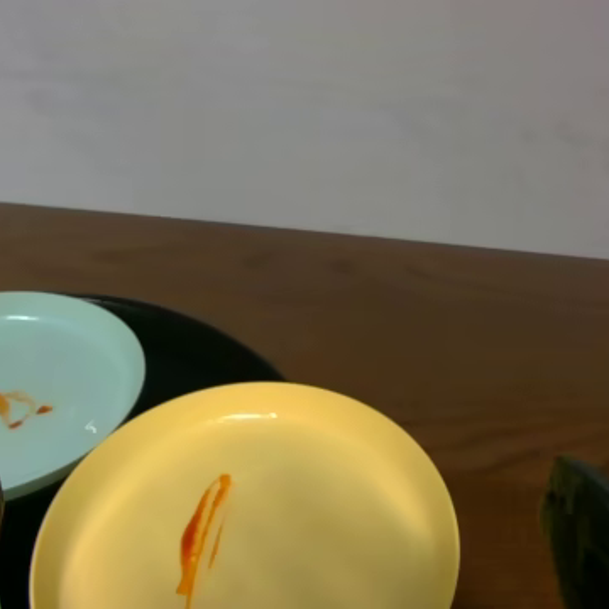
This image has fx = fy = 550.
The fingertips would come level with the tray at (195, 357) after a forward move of 10.3 inches.
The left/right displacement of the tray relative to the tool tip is 2.0 inches to the left.
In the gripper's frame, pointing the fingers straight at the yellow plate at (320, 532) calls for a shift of 1.0 inches to the right and 5.4 inches down.
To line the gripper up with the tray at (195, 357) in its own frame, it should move 2.0 inches to the left and 4.8 inches down.
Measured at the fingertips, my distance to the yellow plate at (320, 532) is 7.3 inches.
